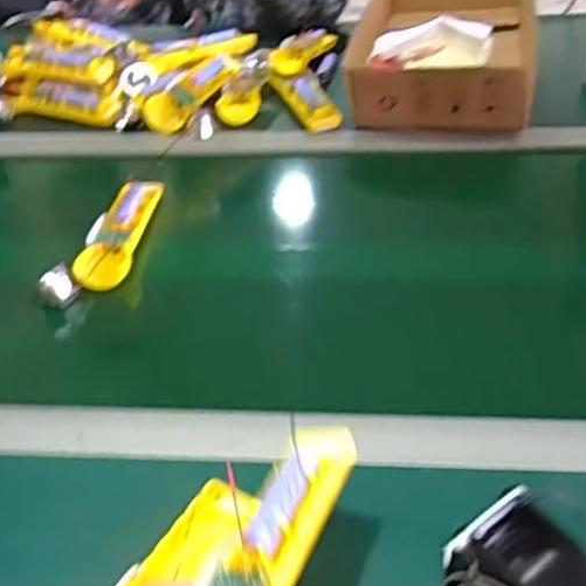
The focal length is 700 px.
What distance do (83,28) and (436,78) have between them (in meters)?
0.538

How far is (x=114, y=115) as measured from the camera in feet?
2.983

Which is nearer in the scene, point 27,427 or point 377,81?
point 27,427

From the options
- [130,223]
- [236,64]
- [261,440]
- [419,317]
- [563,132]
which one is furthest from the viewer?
[419,317]

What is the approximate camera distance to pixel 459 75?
782 millimetres

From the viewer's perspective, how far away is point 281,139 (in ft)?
2.857

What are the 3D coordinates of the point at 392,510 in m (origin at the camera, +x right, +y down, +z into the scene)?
(0.066, 0.144, 0.463)

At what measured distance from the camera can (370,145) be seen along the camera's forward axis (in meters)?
0.863

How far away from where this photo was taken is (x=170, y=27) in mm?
1342

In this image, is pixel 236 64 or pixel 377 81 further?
pixel 236 64

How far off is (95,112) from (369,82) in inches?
14.01

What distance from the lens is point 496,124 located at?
0.817 meters

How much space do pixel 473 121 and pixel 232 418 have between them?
1.556ft

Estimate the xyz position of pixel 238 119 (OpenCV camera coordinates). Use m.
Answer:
(-0.070, -0.219, 0.885)

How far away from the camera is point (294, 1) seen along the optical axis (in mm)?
1033

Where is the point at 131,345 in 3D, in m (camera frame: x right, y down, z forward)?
(-0.324, 0.106, 1.399)

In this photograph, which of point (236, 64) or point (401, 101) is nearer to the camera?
point (401, 101)

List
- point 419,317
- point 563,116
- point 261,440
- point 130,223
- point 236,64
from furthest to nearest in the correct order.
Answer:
point 419,317
point 563,116
point 236,64
point 130,223
point 261,440

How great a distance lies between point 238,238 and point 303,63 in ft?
1.962

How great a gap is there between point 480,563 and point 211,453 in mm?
240

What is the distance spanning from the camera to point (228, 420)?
0.569 meters

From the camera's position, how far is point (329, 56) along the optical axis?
3.201ft

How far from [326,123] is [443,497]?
20.78 inches
